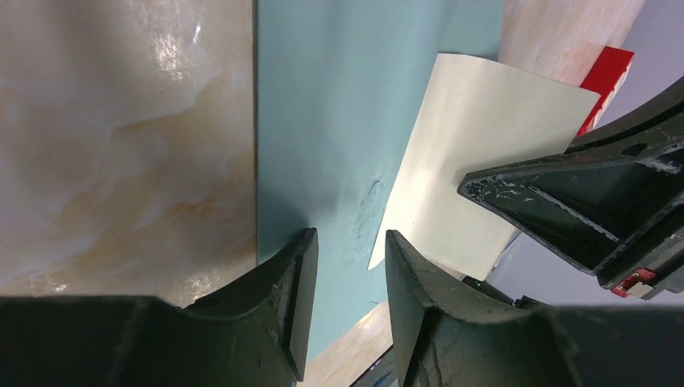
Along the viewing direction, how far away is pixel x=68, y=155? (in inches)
2.9
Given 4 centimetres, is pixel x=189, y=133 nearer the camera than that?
No.
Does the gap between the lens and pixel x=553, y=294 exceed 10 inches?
Yes.
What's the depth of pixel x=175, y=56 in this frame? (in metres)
0.078
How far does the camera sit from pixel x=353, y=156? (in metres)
0.148
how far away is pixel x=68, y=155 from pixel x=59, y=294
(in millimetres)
38
